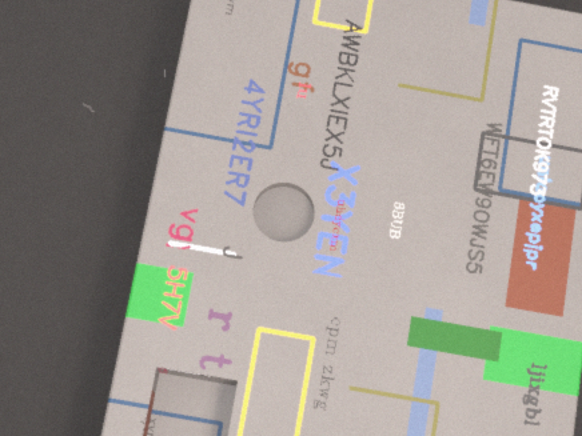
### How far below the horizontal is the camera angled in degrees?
74

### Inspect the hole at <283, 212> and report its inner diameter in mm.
14

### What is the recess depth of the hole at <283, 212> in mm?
3

